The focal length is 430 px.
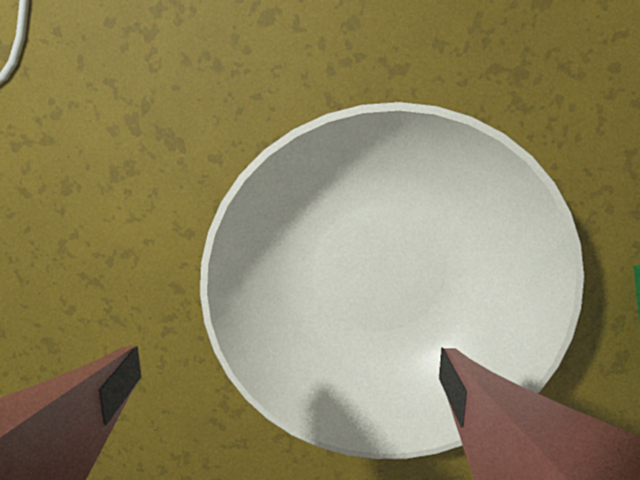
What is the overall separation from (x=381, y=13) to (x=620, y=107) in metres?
0.12

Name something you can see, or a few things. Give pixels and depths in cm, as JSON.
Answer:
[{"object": "bowl", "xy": [387, 275], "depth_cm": 22.8}]

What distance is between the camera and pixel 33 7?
20.7 centimetres

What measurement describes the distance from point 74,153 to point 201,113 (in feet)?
0.23

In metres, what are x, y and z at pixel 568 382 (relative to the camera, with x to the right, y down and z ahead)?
(0.141, 0.081, 0.243)

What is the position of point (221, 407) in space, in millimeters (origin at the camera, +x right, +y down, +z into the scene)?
(-59, 101, 259)

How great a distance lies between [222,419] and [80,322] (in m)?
0.10

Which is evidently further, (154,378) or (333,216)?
(154,378)

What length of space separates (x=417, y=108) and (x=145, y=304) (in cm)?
18.0

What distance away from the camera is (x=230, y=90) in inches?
8.35

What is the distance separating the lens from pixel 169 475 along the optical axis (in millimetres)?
274

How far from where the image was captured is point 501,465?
0.282 ft

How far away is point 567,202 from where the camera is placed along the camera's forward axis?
0.713 feet

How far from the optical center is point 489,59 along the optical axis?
0.664 feet

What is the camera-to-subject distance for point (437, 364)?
228mm

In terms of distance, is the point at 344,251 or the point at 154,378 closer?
the point at 344,251

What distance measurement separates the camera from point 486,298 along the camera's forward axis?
0.22 meters

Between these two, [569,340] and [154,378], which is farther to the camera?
[154,378]
